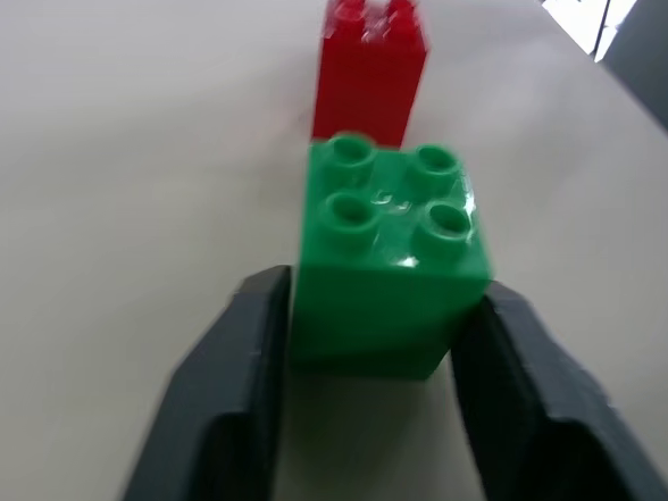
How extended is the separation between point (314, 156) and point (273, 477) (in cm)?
6.7

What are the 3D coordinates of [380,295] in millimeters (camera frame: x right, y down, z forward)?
(8, 8, 80)

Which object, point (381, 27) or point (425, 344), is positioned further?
point (381, 27)

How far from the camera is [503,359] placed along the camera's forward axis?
0.231 ft

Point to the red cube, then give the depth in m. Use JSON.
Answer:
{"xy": [369, 75], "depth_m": 0.132}

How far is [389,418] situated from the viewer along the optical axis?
8.7 centimetres

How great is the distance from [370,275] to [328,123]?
3.27 inches

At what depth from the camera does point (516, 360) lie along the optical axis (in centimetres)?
6.8

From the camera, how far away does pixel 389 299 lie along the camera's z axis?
81 millimetres

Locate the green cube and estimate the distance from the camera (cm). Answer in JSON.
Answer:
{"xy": [386, 252], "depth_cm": 7.8}

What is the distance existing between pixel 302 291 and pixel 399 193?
0.03 metres

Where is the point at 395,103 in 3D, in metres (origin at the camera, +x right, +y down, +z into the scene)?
(0.019, -0.045, 0.139)

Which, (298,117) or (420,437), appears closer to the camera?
(420,437)

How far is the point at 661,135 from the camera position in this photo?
180 mm

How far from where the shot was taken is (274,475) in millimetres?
76

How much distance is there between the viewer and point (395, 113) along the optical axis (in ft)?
0.46

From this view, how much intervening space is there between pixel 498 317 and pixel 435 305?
0.01 meters

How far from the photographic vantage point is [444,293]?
0.08 m
